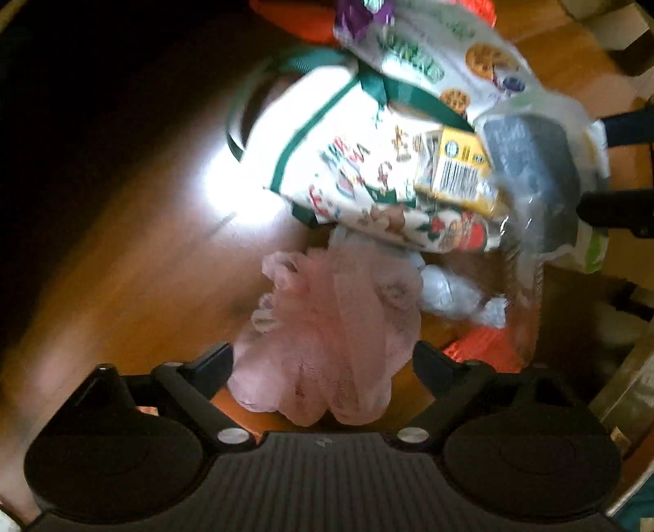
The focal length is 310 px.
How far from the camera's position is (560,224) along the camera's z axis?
14.7 cm

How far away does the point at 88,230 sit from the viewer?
0.657 feet

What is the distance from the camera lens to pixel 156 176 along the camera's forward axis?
0.649 ft

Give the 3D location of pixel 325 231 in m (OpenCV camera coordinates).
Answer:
(0.002, -0.030, 0.219)

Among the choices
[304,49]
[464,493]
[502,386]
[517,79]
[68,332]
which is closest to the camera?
[464,493]

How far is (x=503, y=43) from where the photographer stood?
128 millimetres

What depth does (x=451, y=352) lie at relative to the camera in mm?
253

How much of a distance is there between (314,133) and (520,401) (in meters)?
0.174

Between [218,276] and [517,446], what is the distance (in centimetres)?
21.2

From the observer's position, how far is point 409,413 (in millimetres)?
266

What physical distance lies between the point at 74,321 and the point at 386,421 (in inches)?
12.45

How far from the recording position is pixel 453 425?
0.208 ft

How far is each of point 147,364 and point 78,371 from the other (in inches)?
3.84

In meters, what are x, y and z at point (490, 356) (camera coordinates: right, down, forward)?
(0.159, 0.080, 0.255)

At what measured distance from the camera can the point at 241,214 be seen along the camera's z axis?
211 millimetres

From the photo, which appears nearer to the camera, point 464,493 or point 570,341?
point 464,493

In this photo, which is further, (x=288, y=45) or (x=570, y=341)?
(x=570, y=341)
